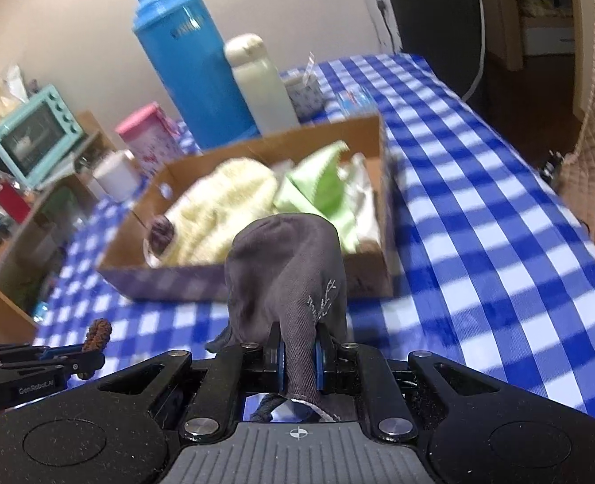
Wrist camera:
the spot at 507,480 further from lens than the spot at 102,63 no
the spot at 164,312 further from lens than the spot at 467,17 no
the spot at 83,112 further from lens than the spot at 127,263 yes
